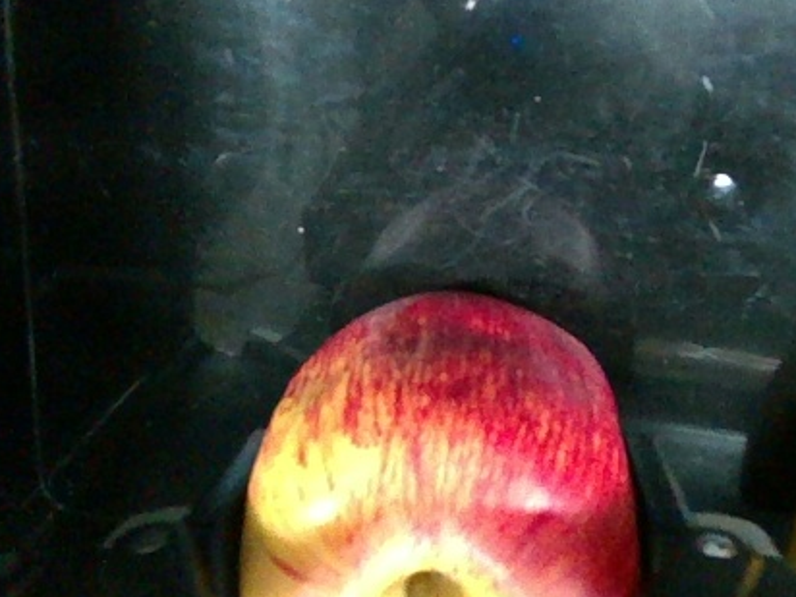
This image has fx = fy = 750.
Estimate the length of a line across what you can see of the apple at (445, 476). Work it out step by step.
True size ≈ 6.2 cm
Edge pixels: (252, 476), (630, 476)
Apparent size = 630 − 252 = 378 px
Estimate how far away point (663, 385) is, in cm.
16.8
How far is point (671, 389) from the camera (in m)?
0.17
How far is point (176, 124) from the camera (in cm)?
15.7
